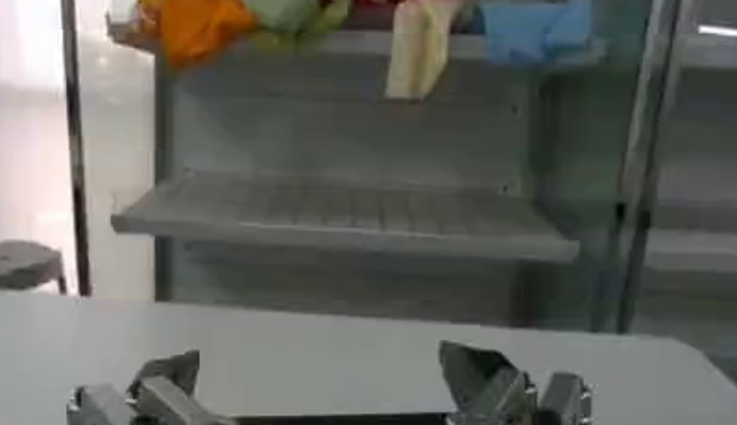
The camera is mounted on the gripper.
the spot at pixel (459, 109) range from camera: 1.48 meters
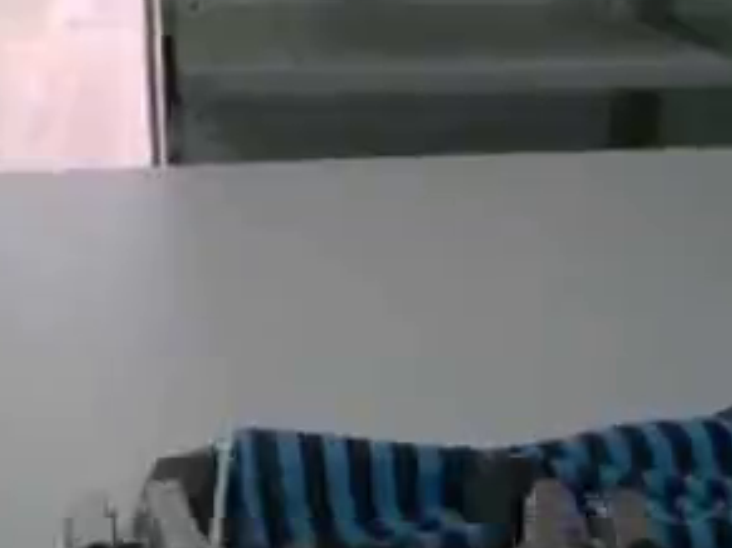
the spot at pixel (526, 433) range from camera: 0.36 meters
